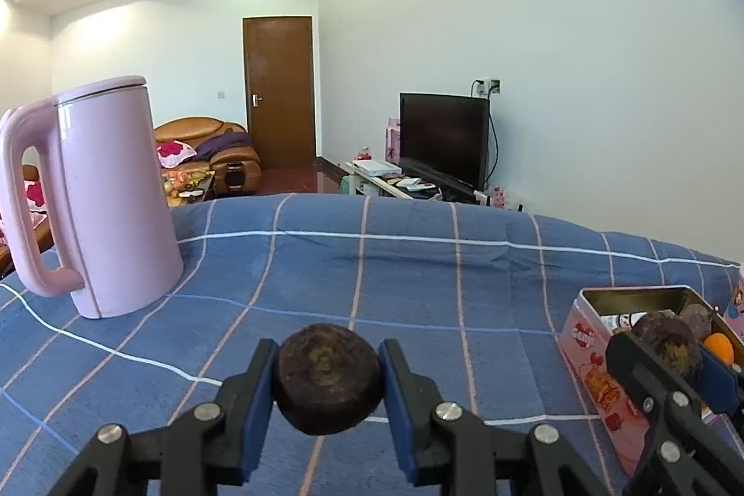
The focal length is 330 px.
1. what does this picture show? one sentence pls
A gripper holds a dark round fruit over a table with a blue checked cloth, with a pink jug on the left, an open pink box on the right and a living room behind.
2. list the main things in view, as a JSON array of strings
["pink pitcher-like jug", "blue checked cloth", "dark round wrinkled fruit", "black and blue gripper jaws", "pink open box", "orange round item", "television", "brown leather sofa", "brown door", "wall outlet"]
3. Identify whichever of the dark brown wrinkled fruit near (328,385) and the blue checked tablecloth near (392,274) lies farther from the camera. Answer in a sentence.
The blue checked tablecloth is further away.
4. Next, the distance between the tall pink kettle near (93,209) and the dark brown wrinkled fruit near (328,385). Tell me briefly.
253 mm
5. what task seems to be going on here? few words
picking up or moving dark round fruit
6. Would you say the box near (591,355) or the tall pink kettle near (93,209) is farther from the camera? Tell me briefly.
the tall pink kettle
